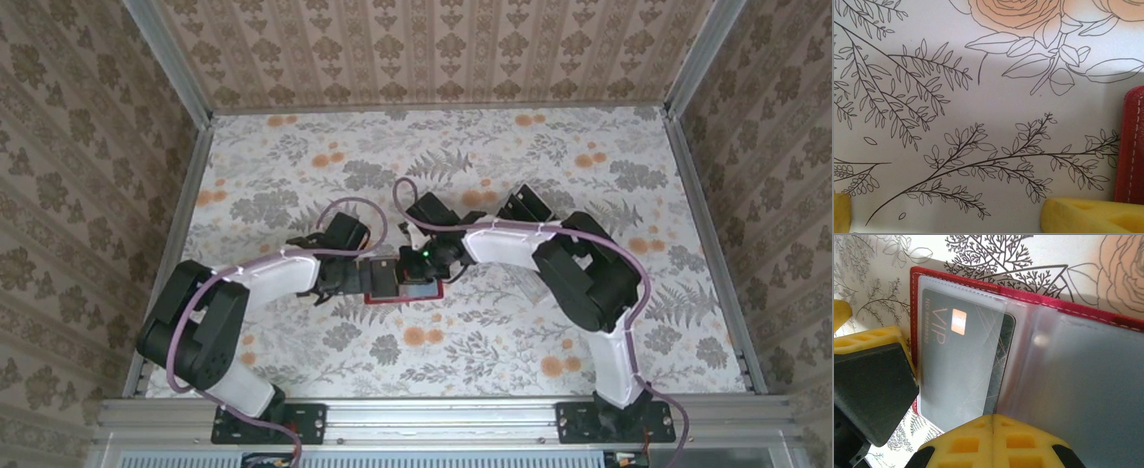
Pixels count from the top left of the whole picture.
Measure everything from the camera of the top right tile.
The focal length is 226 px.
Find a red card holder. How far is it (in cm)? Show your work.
Position in the image: (1132, 147)
Opposite edges: (1128, 91), (1128, 202)
Apparent span = 202 − 91 = 111 px
Real span ≈ 3.8 cm
Depth = focal length × real span ÷ apparent span = 226 × 3.8 ÷ 111 = 7.7 cm
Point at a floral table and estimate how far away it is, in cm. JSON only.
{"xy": [947, 95], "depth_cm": 8.7}
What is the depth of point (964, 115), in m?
0.087
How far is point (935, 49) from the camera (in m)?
0.085
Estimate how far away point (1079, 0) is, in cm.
7.9
